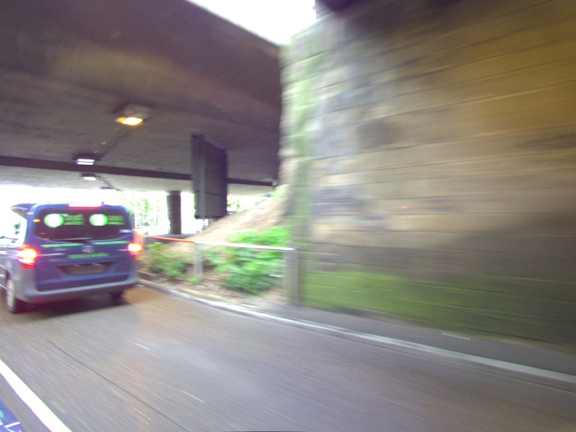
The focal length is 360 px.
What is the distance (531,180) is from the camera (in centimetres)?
392

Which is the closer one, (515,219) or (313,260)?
(515,219)

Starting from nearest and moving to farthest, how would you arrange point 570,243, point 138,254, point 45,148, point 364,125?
point 570,243 → point 364,125 → point 138,254 → point 45,148

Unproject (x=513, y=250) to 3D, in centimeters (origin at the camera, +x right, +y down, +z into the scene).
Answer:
(240, 36, 398)

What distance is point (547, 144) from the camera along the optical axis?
3.86 m

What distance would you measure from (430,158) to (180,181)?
24837 millimetres

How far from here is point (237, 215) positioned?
12.3 meters

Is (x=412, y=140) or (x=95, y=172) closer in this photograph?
(x=412, y=140)

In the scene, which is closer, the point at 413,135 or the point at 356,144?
the point at 413,135

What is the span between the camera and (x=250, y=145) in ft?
46.9

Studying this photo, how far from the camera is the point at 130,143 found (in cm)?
1346

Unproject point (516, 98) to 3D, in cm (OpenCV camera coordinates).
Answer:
(246, -123, 403)

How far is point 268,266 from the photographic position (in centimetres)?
650

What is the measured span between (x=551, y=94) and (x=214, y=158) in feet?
38.9

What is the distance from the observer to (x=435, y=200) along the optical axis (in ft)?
14.7

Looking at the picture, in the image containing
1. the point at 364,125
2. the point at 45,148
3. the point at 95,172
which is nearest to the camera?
the point at 364,125

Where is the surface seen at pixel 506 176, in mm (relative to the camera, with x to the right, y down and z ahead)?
(2369, -421, 4049)

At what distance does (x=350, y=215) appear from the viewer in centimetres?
521

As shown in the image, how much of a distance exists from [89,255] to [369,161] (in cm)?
458

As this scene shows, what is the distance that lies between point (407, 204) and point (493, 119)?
4.29ft

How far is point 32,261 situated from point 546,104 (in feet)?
22.4

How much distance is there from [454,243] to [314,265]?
204 cm

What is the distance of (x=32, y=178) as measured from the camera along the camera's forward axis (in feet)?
73.5
